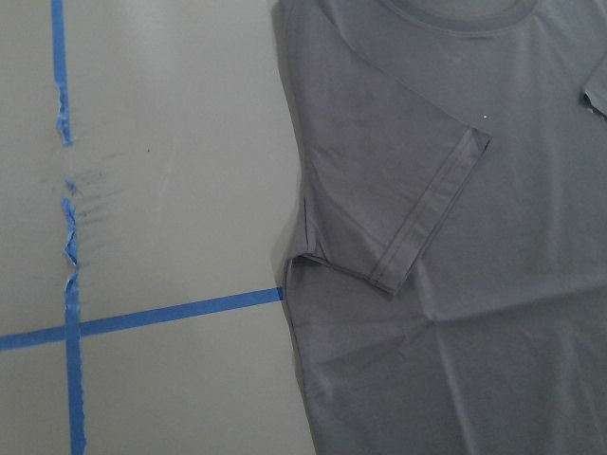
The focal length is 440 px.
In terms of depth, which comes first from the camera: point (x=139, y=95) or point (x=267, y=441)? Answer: point (x=267, y=441)
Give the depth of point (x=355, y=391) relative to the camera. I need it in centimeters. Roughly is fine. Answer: 31 centimeters
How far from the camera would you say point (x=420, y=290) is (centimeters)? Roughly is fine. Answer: 34 centimeters
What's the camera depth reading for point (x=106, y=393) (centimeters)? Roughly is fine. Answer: 30 centimeters
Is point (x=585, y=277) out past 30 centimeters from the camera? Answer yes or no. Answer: yes
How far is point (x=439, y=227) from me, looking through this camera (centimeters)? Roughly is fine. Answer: 36 centimeters
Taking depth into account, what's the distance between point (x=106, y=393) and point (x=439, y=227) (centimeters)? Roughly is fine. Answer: 27 centimeters
